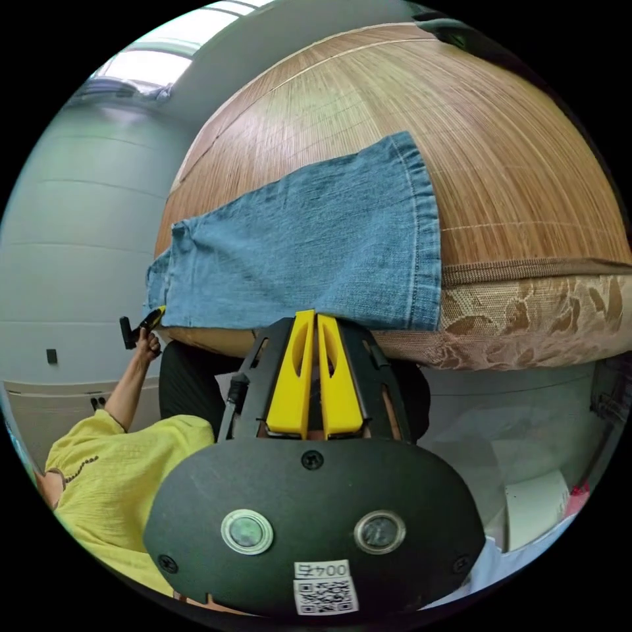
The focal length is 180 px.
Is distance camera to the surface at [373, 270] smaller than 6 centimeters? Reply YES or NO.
NO
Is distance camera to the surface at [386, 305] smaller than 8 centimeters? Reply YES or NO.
NO
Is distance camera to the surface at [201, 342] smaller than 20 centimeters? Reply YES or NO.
NO
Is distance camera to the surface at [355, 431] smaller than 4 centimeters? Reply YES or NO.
NO
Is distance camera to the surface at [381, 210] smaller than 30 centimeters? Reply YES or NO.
YES
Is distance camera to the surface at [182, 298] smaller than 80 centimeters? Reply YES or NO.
YES
